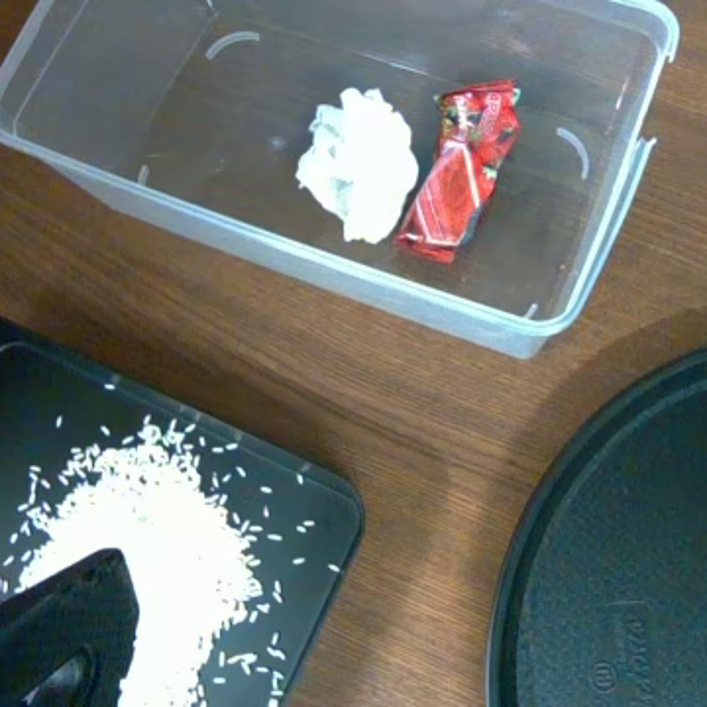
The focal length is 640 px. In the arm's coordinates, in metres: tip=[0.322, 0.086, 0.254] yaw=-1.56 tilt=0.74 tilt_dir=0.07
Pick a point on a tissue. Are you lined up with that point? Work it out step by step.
Tissue: pixel (358, 163)
Where the gripper would land if it went straight down: (468, 550)
Error right in the image ~ -0.064 m
Error up in the image ~ 0.214 m
Image right, in the arm's axes = (cos(yaw), sin(yaw)) = (cos(-1.56), sin(-1.56)) = (0.011, -1.000)
Image up, in the arm's axes = (-sin(yaw), cos(yaw)) = (1.000, 0.011)
Move = error right * image right + error up * image up = -0.064 * (0.011, -1.000) + 0.214 * (1.000, 0.011) = (0.213, 0.066) m
Goal = tip + move = (0.322, 0.086) + (0.213, 0.066) = (0.535, 0.152) m
Distance to move = sqrt(0.213**2 + 0.066**2) = 0.223 m
Lined up (within 0.02 m)? 0.223 >= 0.02, so no
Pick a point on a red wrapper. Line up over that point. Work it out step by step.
Red wrapper: pixel (480, 126)
Where the gripper would land if it went straight down: (468, 550)
Error right in the image ~ 0.008 m
Error up in the image ~ 0.243 m
Image right, in the arm's axes = (cos(yaw), sin(yaw)) = (cos(-1.56), sin(-1.56)) = (0.011, -1.000)
Image up, in the arm's axes = (-sin(yaw), cos(yaw)) = (1.000, 0.011)
Move = error right * image right + error up * image up = 0.008 * (0.011, -1.000) + 0.243 * (1.000, 0.011) = (0.243, -0.005) m
Goal = tip + move = (0.322, 0.086) + (0.243, -0.005) = (0.565, 0.081) m
Distance to move = sqrt(0.243**2 + (-0.005)**2) = 0.243 m
Lined up before moving (within 0.02 m)? 0.243 >= 0.02, so no
